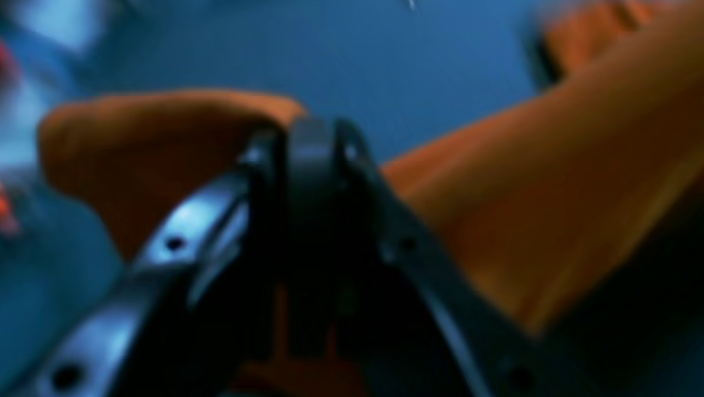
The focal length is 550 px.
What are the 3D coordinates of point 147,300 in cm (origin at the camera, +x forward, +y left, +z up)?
(7.0, 2.7, -1.3)

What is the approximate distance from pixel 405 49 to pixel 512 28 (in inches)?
3.49

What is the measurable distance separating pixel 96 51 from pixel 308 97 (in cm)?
19.7

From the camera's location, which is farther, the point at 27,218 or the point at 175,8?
the point at 175,8

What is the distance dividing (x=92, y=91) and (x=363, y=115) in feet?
0.732

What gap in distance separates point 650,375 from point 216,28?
1.324 ft

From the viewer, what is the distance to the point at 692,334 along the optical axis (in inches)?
12.57

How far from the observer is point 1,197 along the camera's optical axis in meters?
0.374

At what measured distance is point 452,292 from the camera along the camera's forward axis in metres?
0.075

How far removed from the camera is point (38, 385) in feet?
0.190

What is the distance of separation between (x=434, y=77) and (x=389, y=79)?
3.4 cm

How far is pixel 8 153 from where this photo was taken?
40.1 centimetres

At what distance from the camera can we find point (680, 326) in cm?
32.2

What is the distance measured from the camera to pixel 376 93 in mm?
426

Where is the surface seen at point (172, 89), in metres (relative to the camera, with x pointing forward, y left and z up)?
(0.434, 0.145, 0.088)

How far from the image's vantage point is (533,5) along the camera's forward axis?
18.65 inches

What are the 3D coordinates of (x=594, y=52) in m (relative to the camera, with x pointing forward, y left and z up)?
(0.436, -0.183, 0.111)

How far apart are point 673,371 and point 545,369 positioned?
294mm

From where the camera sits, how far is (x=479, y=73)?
434 millimetres
